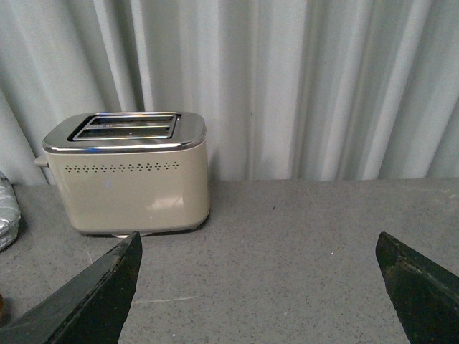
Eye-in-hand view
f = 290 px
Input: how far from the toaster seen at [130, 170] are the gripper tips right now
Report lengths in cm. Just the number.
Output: 37.0
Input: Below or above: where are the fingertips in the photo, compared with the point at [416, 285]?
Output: above
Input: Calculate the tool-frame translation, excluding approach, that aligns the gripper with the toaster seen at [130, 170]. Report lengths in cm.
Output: 16.1 left, 14.0 down
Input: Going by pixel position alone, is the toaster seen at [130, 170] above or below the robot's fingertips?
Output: above
